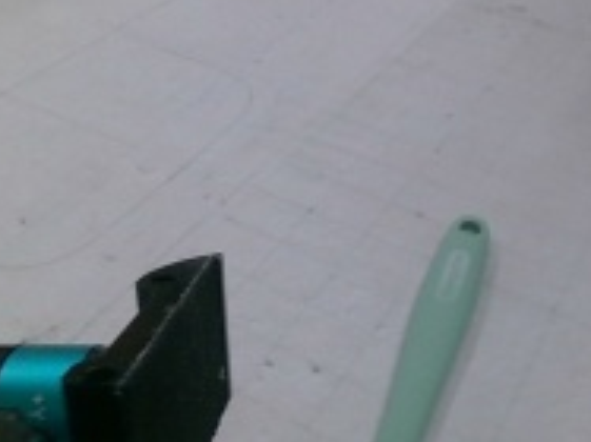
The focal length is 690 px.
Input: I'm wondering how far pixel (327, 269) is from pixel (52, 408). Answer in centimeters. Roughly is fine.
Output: 17 centimeters
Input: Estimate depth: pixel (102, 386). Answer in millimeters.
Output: 69 millimeters
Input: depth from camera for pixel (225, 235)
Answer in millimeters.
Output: 252 millimeters
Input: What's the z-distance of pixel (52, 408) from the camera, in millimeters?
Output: 75 millimeters
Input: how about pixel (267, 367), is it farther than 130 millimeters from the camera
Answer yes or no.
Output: Yes
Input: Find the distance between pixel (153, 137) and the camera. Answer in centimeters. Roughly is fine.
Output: 30 centimeters
